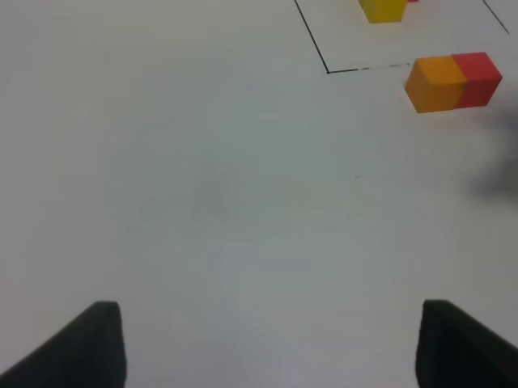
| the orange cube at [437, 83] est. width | 6.1 centimeters. |
